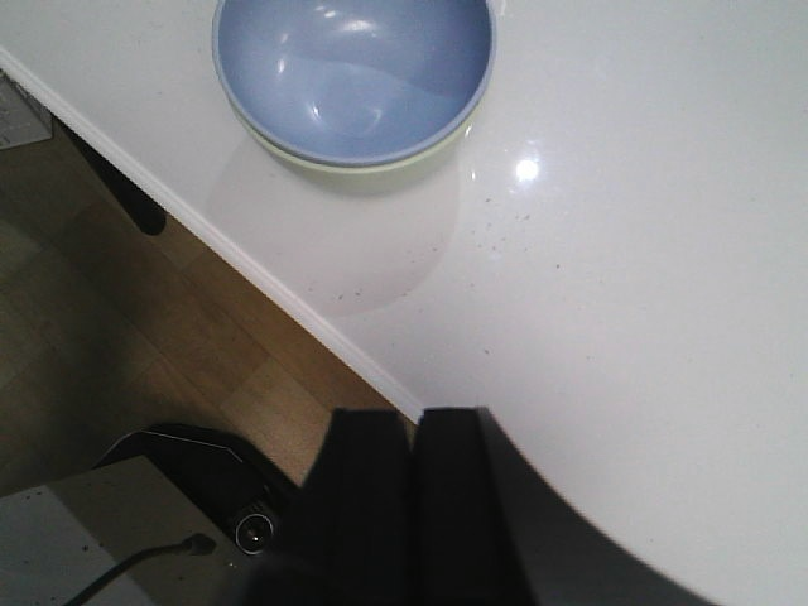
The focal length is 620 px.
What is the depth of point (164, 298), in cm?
128.7
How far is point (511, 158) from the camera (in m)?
0.366
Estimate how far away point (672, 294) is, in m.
0.332
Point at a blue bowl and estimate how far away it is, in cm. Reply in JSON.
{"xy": [346, 82], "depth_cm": 36.4}
